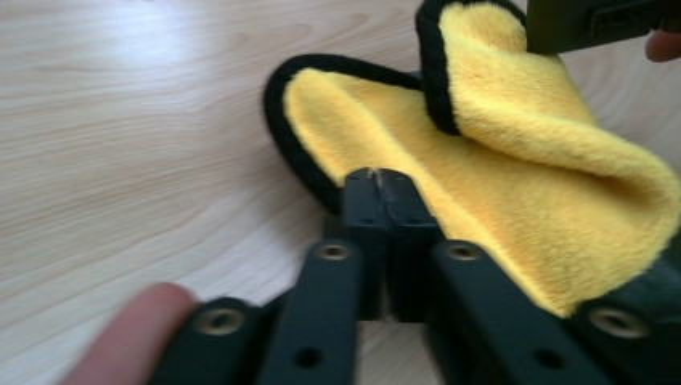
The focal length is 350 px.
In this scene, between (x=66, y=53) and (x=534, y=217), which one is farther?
(x=66, y=53)

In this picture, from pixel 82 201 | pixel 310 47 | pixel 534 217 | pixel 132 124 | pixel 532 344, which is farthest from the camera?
pixel 310 47

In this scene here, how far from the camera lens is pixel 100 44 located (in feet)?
0.555

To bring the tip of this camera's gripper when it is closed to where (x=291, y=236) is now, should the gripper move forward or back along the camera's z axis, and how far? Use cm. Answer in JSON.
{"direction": "forward", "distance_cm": 2.7}

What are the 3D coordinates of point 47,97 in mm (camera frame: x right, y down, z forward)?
(-124, -41, 146)

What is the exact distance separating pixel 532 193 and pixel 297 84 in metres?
0.097

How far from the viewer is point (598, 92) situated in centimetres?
27.3

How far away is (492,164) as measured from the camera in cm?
12.4

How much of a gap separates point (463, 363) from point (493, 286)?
1.6 centimetres

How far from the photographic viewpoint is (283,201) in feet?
0.487

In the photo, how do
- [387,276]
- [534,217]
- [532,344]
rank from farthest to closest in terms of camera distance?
1. [534,217]
2. [387,276]
3. [532,344]

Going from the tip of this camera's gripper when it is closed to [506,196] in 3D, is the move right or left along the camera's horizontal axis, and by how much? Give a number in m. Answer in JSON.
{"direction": "right", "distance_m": 0.045}

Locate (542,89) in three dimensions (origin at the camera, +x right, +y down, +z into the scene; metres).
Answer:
(0.079, -0.041, 0.136)

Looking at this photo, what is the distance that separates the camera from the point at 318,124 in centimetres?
13.3

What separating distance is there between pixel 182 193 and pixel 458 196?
0.344 feet

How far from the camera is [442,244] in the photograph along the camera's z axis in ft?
0.253

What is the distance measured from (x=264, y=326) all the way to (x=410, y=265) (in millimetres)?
33

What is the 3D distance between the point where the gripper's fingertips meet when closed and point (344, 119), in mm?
38

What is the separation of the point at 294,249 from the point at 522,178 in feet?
0.284

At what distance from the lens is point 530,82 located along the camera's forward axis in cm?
13.7

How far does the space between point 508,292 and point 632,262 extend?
56 mm

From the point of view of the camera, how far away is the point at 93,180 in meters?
0.132

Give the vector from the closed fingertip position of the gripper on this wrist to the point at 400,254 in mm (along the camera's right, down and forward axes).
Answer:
(3, 6, -38)

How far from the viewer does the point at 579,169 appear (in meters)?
0.106

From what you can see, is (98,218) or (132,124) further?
(132,124)

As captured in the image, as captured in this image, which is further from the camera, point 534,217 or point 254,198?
point 254,198

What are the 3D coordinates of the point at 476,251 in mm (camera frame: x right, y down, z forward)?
(29, 13, 75)
